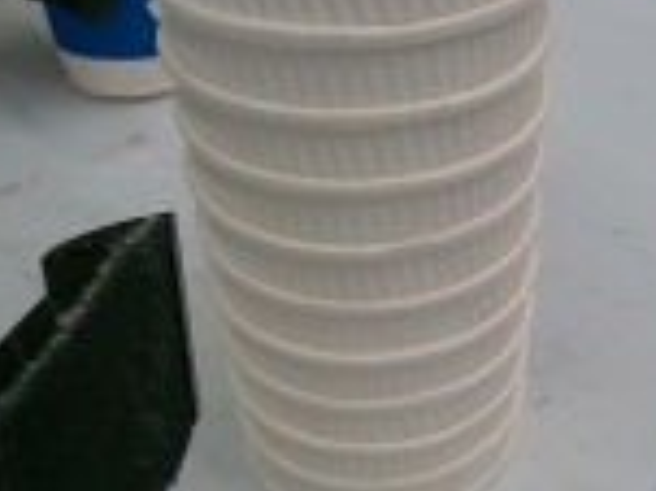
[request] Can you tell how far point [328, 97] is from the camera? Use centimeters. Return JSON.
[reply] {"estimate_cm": 16.7}
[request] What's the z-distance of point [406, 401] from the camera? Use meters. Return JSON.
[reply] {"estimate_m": 0.211}
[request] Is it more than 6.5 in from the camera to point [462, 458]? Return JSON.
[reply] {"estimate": true}
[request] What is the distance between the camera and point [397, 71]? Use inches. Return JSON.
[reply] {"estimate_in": 6.5}
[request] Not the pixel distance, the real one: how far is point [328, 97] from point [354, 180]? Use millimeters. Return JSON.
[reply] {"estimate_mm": 17}
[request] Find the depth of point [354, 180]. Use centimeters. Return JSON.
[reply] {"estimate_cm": 17.7}
